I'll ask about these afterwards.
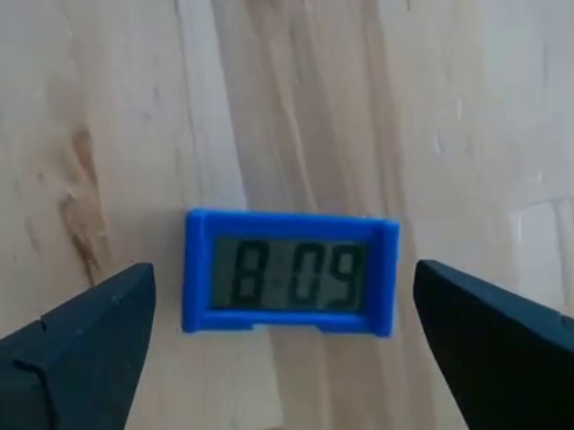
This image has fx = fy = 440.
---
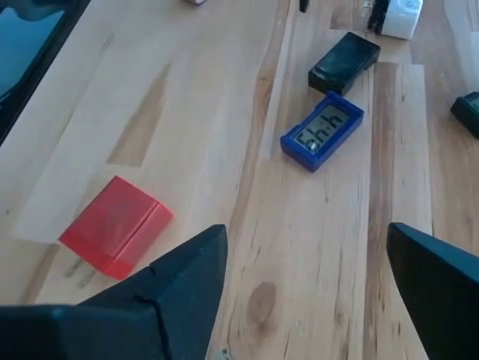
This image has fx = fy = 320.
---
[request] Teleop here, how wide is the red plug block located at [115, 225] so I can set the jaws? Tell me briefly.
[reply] Around 4.9cm across.
